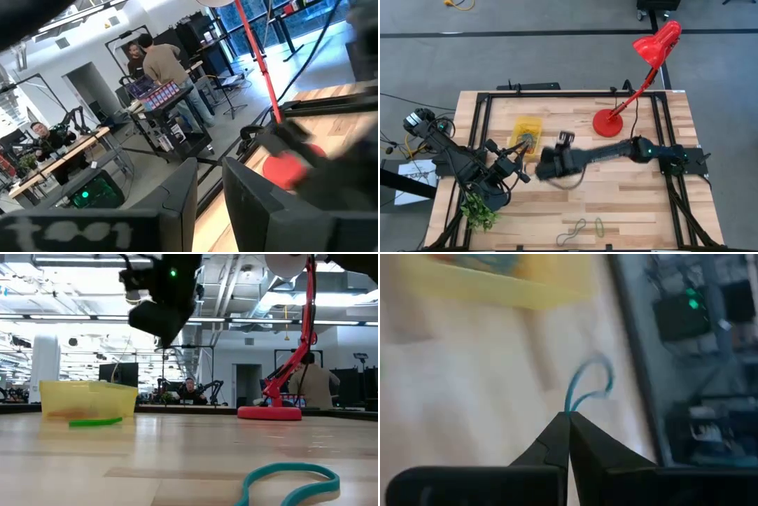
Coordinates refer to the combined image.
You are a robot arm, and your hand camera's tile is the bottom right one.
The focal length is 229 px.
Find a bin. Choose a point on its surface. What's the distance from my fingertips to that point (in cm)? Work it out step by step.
Where the fingertips would meet: pixel (568, 420), depth ≈ 10.9 cm
Bin: pixel (511, 282), depth ≈ 19.5 cm
Ahead = object depth - fingertip depth = 19.5 - 10.9 = 8.6 cm
Right of the fingertips ≈ -4.1 cm
Down from the fingertips ≈ -10.4 cm
Total distance = √(ahead² + right² + down²) = √(8.6² + (-4.1)² + (-10.4)²) = 14.1 cm
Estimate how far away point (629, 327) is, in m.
0.418
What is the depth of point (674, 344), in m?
2.714
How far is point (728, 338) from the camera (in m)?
2.365
